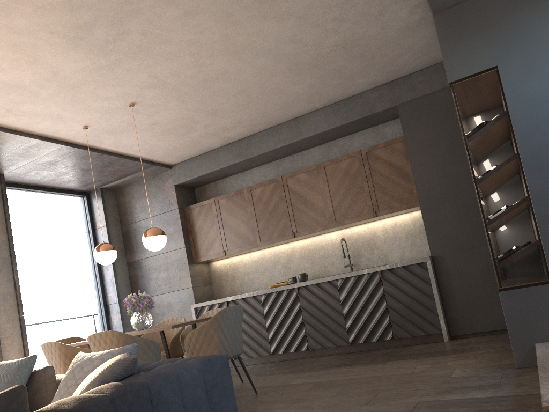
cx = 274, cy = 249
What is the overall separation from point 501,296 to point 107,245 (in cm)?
377

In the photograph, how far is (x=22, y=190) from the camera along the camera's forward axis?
6.51 meters

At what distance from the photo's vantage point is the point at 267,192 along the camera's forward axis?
6.50 metres

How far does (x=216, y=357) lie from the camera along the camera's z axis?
8.92ft

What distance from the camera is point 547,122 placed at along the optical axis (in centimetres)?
334

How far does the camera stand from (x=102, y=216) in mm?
7322

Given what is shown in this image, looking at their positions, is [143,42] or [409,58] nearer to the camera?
[143,42]

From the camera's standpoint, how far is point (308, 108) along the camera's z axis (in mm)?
5918

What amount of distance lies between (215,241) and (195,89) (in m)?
2.58

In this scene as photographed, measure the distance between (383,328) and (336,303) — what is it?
0.63 meters

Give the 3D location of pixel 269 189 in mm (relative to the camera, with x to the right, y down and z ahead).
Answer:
(-70, -819, 6491)

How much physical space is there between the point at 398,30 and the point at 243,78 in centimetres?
155

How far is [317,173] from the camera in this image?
6.15 metres

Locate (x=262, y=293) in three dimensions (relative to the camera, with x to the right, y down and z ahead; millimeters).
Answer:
(-160, 578, 6260)

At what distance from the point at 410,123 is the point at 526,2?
82.2 inches

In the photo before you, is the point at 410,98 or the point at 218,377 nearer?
the point at 218,377

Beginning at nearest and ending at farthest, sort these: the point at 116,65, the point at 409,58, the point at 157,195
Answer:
the point at 116,65 → the point at 409,58 → the point at 157,195

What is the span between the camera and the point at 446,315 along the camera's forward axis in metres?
5.27

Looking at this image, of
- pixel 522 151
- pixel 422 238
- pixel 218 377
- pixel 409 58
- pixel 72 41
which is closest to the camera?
pixel 218 377

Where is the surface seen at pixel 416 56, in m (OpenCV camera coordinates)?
(1.51, -2.06, 5.04)

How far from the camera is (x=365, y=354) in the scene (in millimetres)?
5420

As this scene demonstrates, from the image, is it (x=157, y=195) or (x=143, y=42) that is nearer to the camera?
(x=143, y=42)

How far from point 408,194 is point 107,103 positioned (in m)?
3.47
